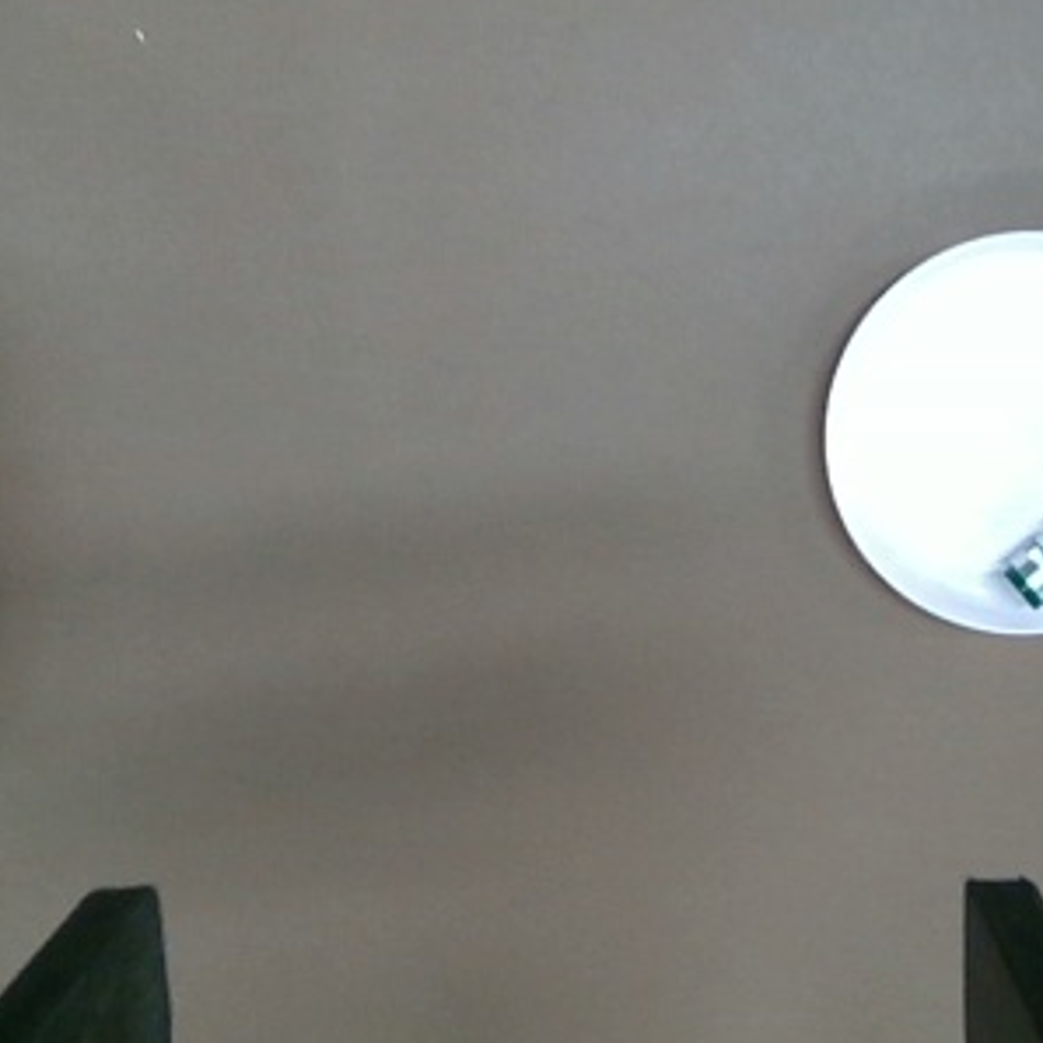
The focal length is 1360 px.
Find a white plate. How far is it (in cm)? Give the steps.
Location: (1023, 365)
Opposite edges: (1027, 232), (1027, 631)
Size in the image = 631 - 232 = 399 px
Actual size ≈ 18.5 cm
Depth = focal length × actual size / size in the image = 1360 × 18.5 / 399 = 63.1 cm
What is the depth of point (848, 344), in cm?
61.9
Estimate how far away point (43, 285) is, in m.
0.630
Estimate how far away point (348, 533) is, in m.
0.641
